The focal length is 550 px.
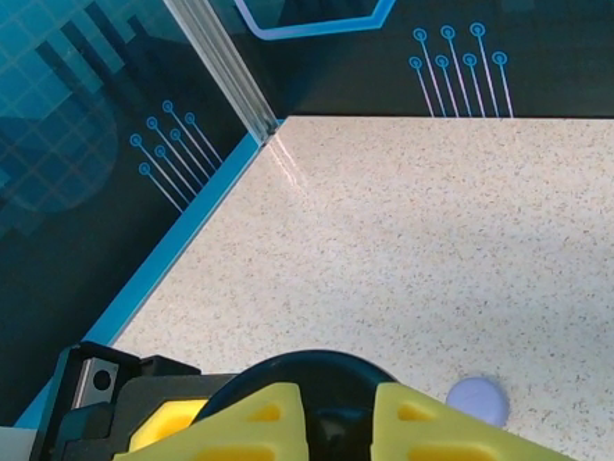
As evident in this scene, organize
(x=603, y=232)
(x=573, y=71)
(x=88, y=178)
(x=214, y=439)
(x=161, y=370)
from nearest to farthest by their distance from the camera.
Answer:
(x=214, y=439) → (x=161, y=370) → (x=603, y=232) → (x=573, y=71) → (x=88, y=178)

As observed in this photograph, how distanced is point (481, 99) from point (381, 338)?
33.8 cm

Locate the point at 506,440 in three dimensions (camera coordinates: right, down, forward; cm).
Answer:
(2.6, 2.7, 7.0)

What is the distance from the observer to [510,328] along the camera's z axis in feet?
1.589

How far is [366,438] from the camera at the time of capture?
0.090 meters

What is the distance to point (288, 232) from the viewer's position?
0.705 meters

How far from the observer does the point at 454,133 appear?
693mm

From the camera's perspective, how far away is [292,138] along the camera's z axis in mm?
849

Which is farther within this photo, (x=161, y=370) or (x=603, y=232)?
(x=603, y=232)

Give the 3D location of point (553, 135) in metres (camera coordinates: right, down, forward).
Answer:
(0.287, -0.111, 0.615)

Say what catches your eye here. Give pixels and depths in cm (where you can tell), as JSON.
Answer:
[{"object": "clear corner post", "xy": [185, 14]}, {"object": "speckled table", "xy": [513, 236], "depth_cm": 54.8}]

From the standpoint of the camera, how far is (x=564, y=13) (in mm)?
534

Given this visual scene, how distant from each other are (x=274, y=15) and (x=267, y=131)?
22.8cm

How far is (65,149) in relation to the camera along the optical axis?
0.709m

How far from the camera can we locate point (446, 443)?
7.0 cm

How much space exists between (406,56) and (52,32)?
443mm

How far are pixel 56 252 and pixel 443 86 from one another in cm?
54.6

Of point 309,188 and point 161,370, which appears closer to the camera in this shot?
point 161,370
